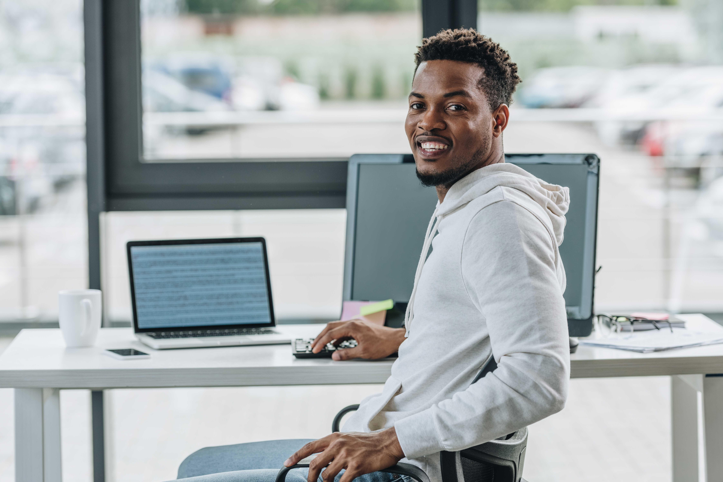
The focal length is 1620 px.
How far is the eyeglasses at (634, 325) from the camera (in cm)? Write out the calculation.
Opposite edges: (597, 324), (682, 321)
Physical size ≈ 18.9 cm
Size in pixels = sqrt((682 - 597)^2 + (324 - 321)^2) = 85 px
Distance = focal length * physical size / size in pixels = 1620 * 18.9 / 85 = 360.2 cm
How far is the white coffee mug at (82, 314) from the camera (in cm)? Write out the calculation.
Opposite edges: (80, 289), (79, 346)
Physical size ≈ 12.3 cm
Size in pixels = sqrt((80 - 79)^2 + (346 - 289)^2) = 57 px
Distance = focal length * physical size / size in pixels = 1620 * 12.3 / 57 = 349.6 cm
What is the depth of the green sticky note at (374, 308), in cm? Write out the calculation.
Opposite edges: (359, 312), (393, 302)
Physical size ≈ 7.7 cm
Size in pixels = sqrt((393 - 359)^2 + (312 - 302)^2) = 35 px
Distance = focal length * physical size / size in pixels = 1620 * 7.7 / 35 = 356.4 cm
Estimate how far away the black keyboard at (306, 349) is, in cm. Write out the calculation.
Opposite edges: (291, 346), (357, 344)
Physical size ≈ 13.9 cm
Size in pixels = sqrt((357 - 291)^2 + (346 - 344)^2) = 66 px
Distance = focal length * physical size / size in pixels = 1620 * 13.9 / 66 = 341.2 cm
